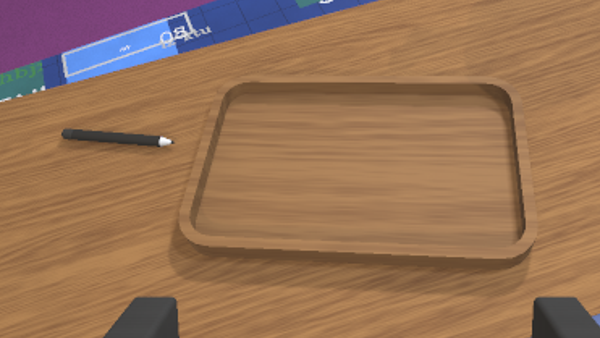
[request] I'd like the distance from the camera to the tray at pixel (364, 172). In mm, please.
[reply] 379 mm
[request] In the actual world, the pen at pixel (115, 138) is how far from the tray at pixel (364, 172)? In mm, please.
[reply] 184 mm
[request] Tell me the distance from the viewpoint to the spot at pixel (469, 133). In mm, please.
[reply] 382 mm
[request] Please give distance of the spot at pixel (363, 83) from the spot at pixel (47, 172). In mm, please.
[reply] 236 mm
[request] How far from the camera would you say the pen at pixel (115, 138) is? In mm, please.
[reply] 424 mm
